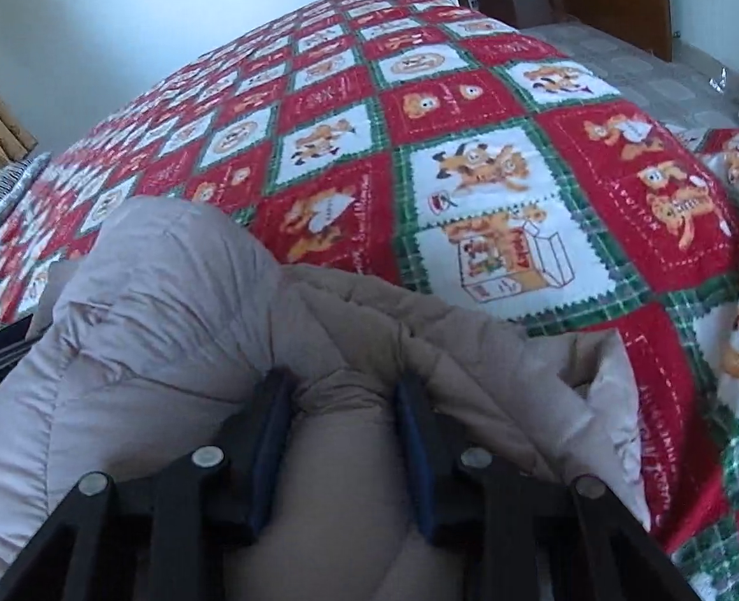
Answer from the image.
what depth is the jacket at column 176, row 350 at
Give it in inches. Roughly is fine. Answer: 4 inches
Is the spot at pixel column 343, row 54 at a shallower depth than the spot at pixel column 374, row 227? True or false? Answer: false
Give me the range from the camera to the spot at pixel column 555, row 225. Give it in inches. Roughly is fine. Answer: 6 inches
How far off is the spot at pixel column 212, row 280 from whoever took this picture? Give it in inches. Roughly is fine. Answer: 5 inches
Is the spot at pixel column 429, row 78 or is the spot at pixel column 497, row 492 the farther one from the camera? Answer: the spot at pixel column 429, row 78
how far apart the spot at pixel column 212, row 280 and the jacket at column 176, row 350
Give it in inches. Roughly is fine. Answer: 1 inch
